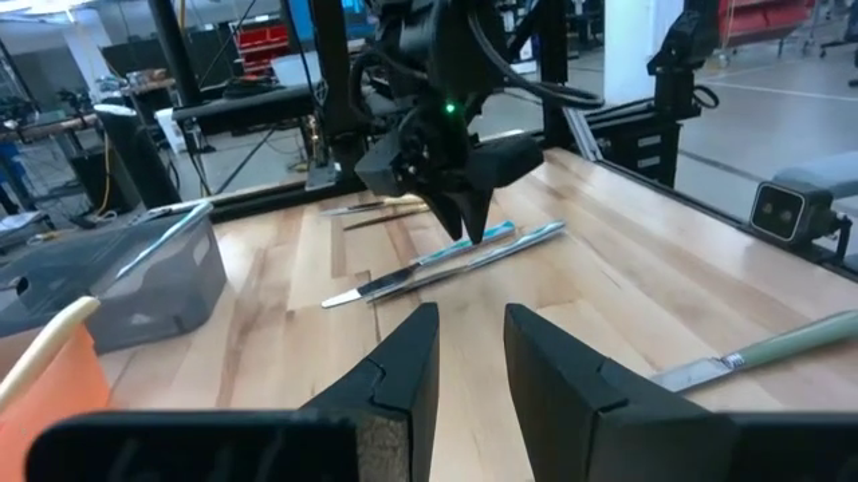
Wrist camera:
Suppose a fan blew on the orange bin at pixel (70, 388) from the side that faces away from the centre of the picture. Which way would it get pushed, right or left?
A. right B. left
A
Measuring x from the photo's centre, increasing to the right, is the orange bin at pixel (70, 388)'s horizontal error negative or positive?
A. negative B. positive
A
